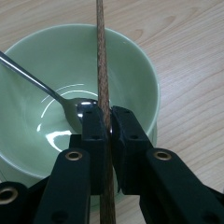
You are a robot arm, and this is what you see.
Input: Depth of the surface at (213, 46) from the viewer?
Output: 0.254 meters
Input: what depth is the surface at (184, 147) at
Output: 0.194 meters
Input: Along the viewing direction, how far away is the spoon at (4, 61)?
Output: 0.140 meters
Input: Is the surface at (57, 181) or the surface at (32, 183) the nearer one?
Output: the surface at (57, 181)
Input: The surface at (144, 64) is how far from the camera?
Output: 0.148 meters
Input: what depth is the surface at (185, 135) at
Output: 0.199 meters
